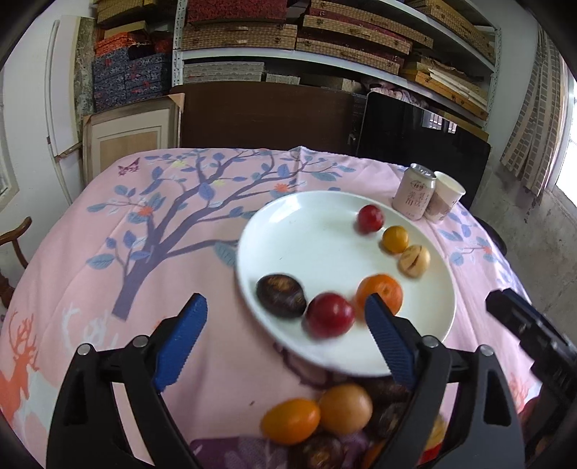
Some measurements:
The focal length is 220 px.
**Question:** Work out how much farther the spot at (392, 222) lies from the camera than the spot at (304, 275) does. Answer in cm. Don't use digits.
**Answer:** Six centimetres.

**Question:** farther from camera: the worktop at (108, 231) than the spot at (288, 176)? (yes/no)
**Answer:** No.

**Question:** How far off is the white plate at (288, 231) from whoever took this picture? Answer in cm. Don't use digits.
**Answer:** Twenty-eight centimetres.

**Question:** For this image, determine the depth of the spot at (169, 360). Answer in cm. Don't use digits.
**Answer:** Seven centimetres.

